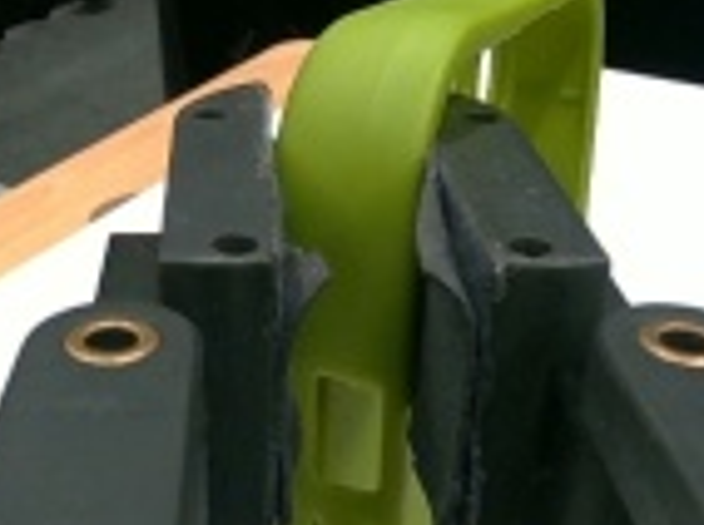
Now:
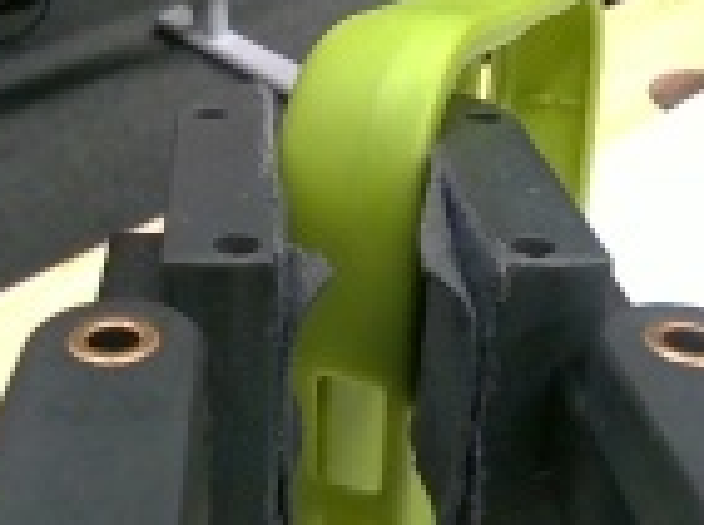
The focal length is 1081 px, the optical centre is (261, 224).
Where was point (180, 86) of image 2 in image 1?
out of view
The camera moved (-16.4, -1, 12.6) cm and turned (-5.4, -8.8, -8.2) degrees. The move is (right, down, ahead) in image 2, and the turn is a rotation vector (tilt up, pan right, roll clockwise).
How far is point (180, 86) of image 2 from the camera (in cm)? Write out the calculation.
Same point in image 1: out of view, so can't triangulate
Depth ≈ 185.1 cm
